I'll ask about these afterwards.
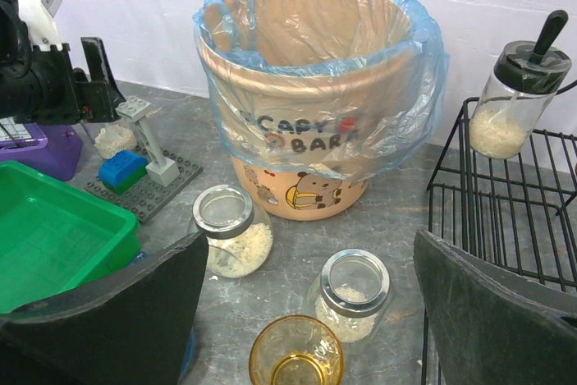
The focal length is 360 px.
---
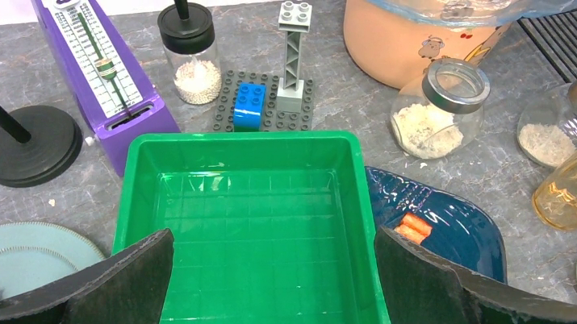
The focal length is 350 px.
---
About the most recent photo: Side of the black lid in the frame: left.
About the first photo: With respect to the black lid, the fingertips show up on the left side of the frame.
